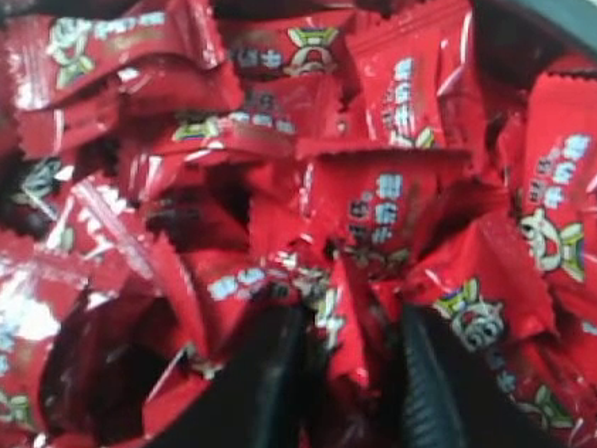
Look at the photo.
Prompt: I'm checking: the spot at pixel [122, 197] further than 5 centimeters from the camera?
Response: yes

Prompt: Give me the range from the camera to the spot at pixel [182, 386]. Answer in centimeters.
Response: 13.2 centimeters

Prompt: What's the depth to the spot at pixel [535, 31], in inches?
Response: 4.9 inches

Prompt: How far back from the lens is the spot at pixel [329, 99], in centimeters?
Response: 13.9 centimeters

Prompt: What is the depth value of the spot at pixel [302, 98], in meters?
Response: 0.138 meters

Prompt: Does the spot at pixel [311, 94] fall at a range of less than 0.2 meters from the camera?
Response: yes

